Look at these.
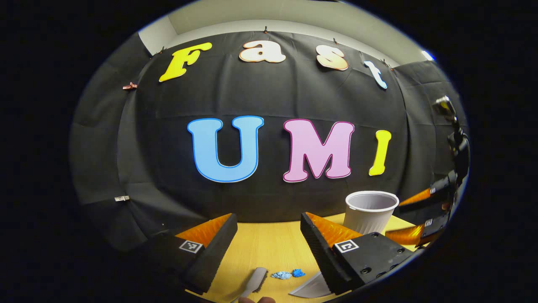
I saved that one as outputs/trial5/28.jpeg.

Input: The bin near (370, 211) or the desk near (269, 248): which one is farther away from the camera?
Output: the desk
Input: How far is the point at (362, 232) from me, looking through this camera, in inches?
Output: 12.0 in
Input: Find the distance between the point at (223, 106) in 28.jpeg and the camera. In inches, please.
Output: 17.6 in
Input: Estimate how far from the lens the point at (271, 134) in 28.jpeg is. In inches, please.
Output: 18.8 in
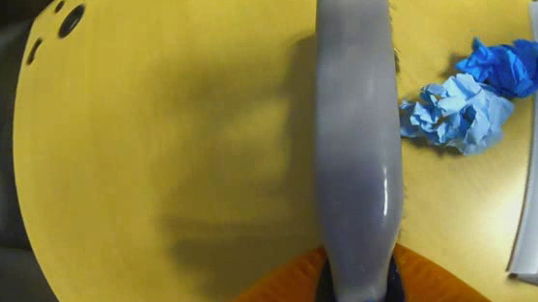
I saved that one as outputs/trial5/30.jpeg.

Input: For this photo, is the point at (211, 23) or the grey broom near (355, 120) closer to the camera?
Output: the grey broom near (355, 120)
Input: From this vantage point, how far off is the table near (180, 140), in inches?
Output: 8.3 in
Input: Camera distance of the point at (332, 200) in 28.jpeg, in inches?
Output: 22.5 in
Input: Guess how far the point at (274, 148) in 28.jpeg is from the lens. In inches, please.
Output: 19.2 in
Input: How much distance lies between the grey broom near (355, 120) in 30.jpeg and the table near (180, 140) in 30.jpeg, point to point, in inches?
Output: 5.3 in
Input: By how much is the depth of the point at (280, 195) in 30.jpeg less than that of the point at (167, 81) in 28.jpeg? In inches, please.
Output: 9.5 in
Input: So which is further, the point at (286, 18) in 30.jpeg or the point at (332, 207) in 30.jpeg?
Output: the point at (286, 18) in 30.jpeg
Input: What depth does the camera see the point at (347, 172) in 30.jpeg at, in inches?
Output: 4.5 in
